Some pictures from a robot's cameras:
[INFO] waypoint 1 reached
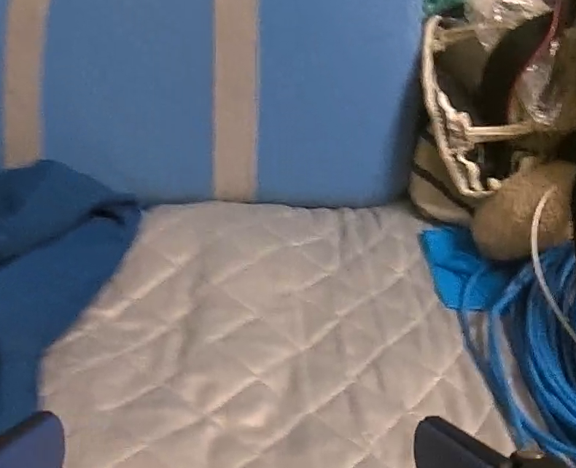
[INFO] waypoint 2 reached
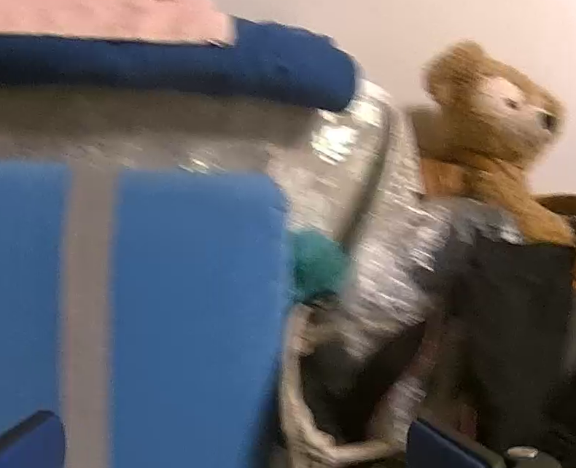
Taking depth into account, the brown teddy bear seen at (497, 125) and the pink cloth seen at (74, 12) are 559 mm apart.
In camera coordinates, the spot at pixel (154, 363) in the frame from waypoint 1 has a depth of 354 mm.
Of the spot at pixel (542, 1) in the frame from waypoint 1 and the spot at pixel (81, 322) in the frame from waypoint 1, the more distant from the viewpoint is the spot at pixel (542, 1) in the frame from waypoint 1.
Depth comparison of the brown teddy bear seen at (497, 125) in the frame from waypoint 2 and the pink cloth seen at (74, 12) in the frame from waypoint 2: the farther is the brown teddy bear.
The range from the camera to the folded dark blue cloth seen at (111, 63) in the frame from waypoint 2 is 492 mm.
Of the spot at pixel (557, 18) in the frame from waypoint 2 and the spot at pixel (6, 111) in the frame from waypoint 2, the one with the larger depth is the spot at pixel (557, 18) in the frame from waypoint 2.
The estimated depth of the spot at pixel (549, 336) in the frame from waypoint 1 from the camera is 379 mm.
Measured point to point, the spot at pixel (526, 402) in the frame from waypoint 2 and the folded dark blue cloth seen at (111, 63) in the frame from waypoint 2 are 489 mm apart.
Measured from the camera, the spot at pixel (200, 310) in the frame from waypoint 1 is 405 mm away.
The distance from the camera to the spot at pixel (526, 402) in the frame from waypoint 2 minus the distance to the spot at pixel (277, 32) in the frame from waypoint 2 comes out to -151 mm.
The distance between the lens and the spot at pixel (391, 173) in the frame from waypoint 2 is 654 mm.
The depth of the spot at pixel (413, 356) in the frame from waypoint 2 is 464 mm.
